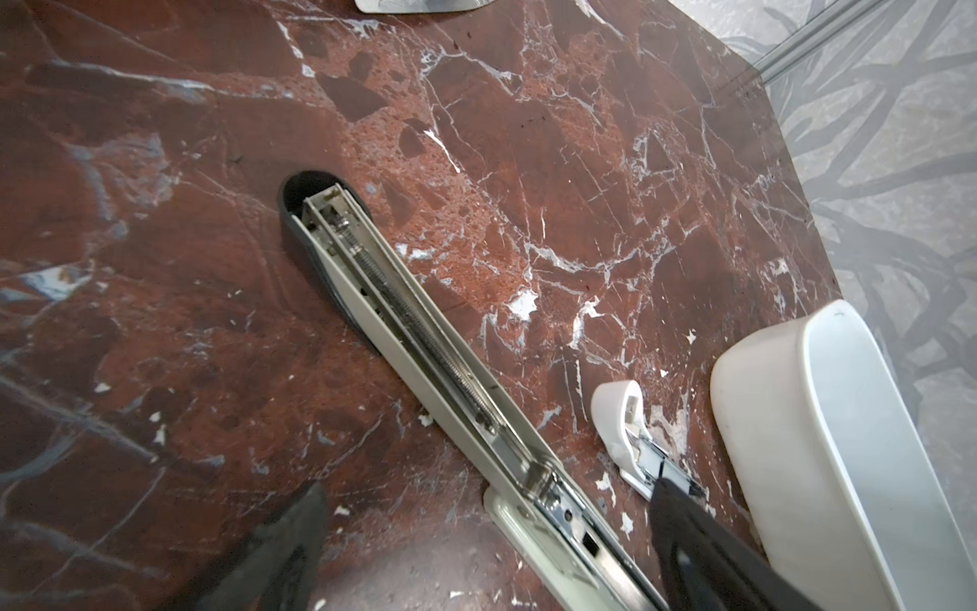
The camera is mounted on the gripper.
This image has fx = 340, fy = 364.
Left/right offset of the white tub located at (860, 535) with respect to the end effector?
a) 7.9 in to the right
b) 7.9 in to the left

a) 7.9 in to the right

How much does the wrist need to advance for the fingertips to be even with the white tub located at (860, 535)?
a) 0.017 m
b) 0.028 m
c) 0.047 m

c) 0.047 m

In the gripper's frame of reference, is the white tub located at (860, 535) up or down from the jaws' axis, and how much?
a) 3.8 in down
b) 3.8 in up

a) 3.8 in down

